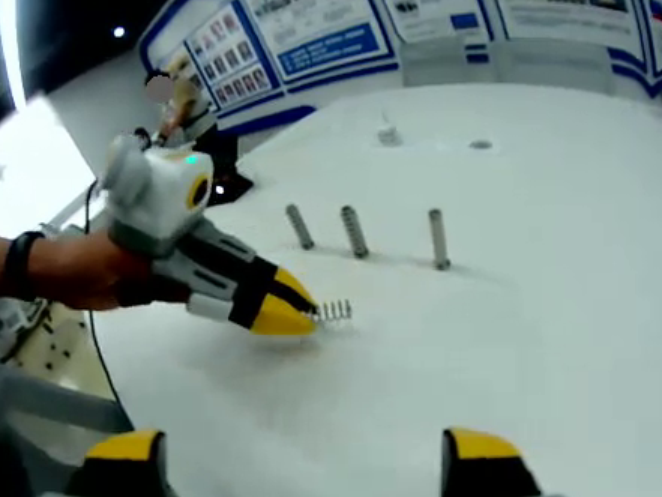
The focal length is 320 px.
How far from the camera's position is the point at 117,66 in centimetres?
324.8

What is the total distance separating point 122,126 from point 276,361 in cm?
470.5

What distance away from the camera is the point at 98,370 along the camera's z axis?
1.535 m

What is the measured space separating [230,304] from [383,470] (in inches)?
5.92

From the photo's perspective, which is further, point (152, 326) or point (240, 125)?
point (240, 125)

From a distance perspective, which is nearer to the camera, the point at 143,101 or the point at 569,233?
the point at 569,233

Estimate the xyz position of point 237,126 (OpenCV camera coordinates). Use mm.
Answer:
(-1081, -1491, 3488)

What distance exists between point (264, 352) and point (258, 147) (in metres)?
0.795

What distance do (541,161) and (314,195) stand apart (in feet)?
1.171

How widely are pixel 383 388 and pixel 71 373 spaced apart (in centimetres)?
253.1

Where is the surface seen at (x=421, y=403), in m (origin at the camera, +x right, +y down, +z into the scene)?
(0.062, 0.100, 0.185)

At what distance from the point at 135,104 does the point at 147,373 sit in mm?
4765

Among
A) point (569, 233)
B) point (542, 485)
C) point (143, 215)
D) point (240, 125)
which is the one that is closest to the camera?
point (542, 485)

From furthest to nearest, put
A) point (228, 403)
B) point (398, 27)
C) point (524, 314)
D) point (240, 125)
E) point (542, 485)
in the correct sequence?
point (240, 125) > point (398, 27) > point (228, 403) > point (524, 314) > point (542, 485)

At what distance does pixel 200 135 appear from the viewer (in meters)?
2.233

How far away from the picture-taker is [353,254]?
1.099 ft

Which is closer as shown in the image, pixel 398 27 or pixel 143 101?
pixel 398 27

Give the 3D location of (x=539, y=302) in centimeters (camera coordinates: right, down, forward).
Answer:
(16.9, 3.8, 21.2)

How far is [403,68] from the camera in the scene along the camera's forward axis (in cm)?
174.7

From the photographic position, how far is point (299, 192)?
0.523m

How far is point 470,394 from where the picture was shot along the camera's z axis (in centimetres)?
17.8

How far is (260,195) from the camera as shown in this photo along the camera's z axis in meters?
0.582

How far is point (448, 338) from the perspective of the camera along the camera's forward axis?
0.717ft
